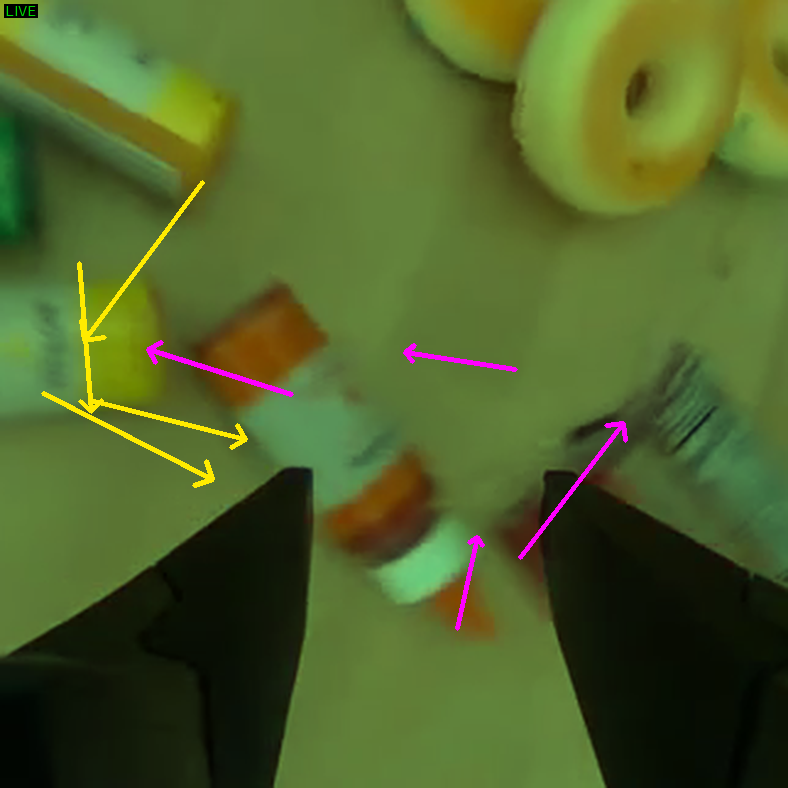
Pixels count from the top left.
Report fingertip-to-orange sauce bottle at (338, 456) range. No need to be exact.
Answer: About 108 millimeters.
